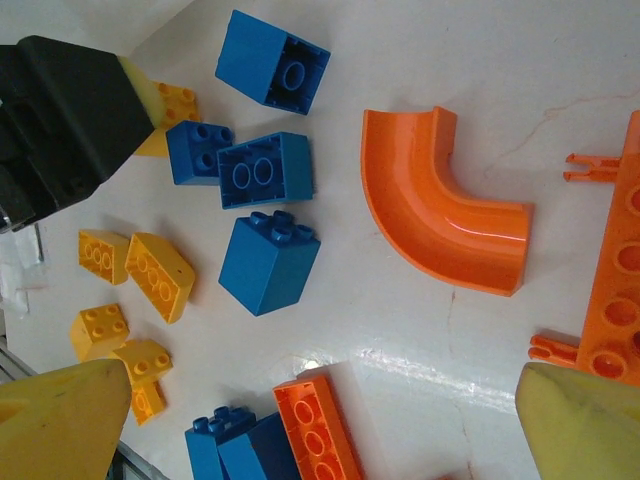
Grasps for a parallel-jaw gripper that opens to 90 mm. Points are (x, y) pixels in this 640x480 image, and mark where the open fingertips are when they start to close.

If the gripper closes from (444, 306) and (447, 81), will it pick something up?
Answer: Yes

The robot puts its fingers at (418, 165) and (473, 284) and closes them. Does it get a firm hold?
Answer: No

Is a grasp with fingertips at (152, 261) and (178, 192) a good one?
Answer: No

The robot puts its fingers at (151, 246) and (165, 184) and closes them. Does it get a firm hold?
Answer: No

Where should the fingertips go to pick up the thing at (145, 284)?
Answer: [[149, 224], [211, 292]]

